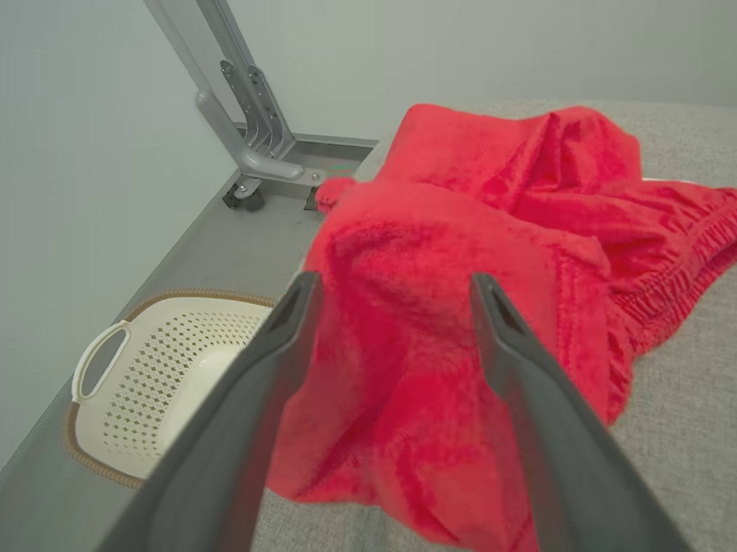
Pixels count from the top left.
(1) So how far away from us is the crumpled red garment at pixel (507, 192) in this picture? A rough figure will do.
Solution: 19 cm
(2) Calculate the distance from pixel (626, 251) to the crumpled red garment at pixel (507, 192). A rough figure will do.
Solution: 6 cm
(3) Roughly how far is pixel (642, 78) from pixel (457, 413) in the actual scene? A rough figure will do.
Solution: 58 cm
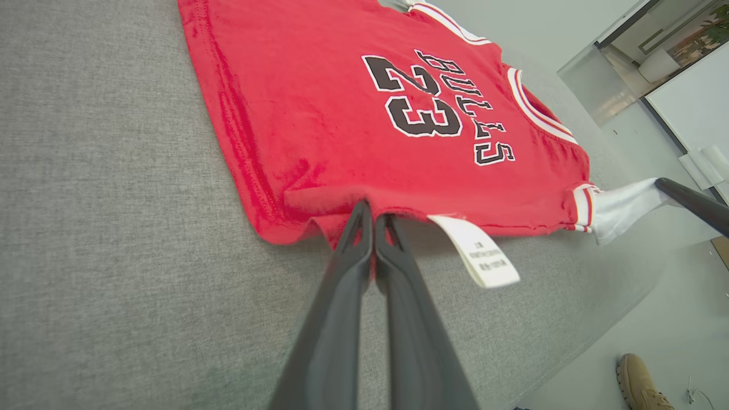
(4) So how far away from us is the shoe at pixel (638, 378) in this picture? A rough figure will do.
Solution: 84 cm
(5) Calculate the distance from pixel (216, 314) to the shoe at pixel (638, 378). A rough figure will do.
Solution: 130 cm
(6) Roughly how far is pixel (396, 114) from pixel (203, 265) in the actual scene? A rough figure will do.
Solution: 19 cm
